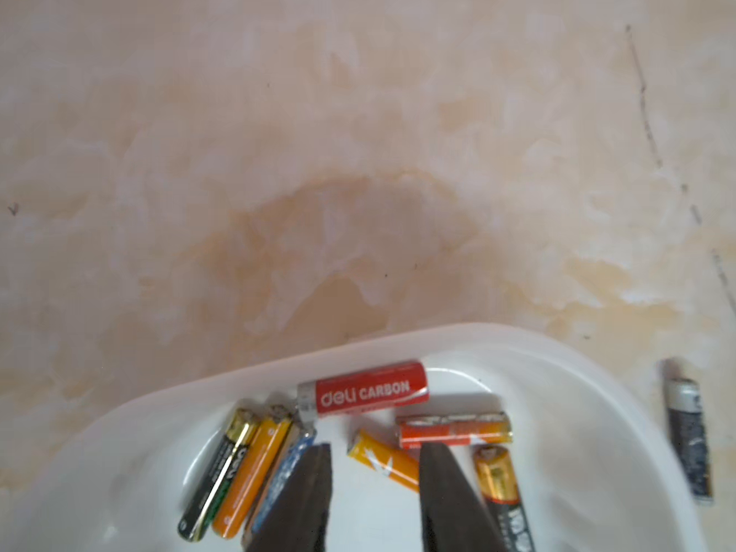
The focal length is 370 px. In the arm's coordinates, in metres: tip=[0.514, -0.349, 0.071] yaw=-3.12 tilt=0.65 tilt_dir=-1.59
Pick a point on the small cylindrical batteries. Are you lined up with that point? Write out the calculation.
Small cylindrical batteries: at (365, 391)
Going straight down, the gripper lands at: (367, 414)
Offset right in the picture ≈ -0.001 m
Offset up in the picture ≈ 0.010 m
Picture right, in the arm's axes = (cos(yaw), sin(yaw)) = (cos(-3.12), sin(-3.12)) = (-1.000, -0.022)
Picture up, in the arm's axes = (-sin(yaw), cos(yaw)) = (0.022, -1.000)
Move = offset right × picture right + offset up × picture up = -0.001 × (-1.000, -0.022) + 0.010 × (0.022, -1.000) = (0.001, -0.010) m
Target = tip + move = (0.514, -0.349) + (0.001, -0.010) = (0.515, -0.359) m
Distance to move = √(0.001² + (-0.010)²) = 0.010 m
Lined up (within 0.02 m)? 0.010 < 0.02, so yes
